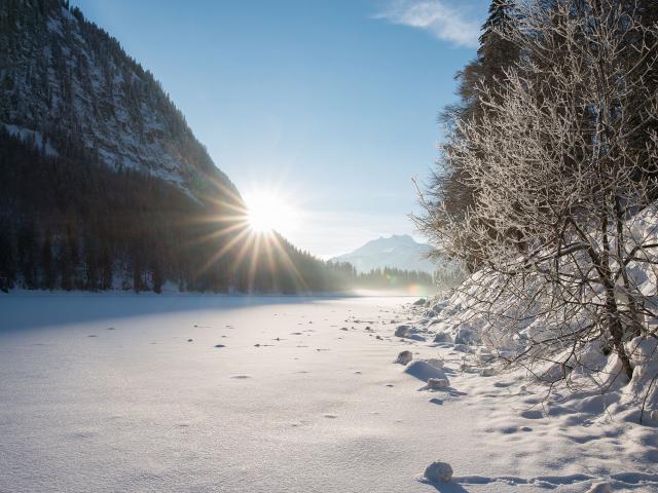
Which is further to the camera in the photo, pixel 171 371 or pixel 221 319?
pixel 221 319

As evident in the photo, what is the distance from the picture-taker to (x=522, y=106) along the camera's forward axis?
4250 mm

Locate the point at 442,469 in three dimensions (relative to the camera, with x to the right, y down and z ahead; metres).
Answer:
(0.76, 1.50, 2.67)

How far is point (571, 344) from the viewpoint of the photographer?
4.71m

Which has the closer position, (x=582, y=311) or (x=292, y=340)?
(x=582, y=311)

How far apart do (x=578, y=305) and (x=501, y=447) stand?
1714 mm

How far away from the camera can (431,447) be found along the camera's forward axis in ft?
11.0

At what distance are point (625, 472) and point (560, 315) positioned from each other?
256cm

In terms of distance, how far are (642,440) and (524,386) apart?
1.69 m

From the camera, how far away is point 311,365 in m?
7.17

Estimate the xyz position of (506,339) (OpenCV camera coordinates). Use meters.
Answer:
(3.42, 1.79, 7.68)

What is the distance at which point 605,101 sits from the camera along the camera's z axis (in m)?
3.78

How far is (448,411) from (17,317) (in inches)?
803

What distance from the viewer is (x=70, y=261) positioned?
69.4m

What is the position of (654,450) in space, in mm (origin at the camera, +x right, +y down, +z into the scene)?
(2556, 1603, 3129)

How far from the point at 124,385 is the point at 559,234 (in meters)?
5.49

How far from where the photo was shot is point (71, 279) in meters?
67.8

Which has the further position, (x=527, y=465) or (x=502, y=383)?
(x=502, y=383)

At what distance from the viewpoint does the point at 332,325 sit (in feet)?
56.6

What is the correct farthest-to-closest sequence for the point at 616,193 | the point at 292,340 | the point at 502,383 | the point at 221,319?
the point at 221,319 > the point at 292,340 > the point at 502,383 > the point at 616,193

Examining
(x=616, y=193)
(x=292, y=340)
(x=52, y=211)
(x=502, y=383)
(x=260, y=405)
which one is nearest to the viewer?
(x=616, y=193)

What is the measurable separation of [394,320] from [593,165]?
53.4 ft

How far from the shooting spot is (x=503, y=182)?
422 centimetres
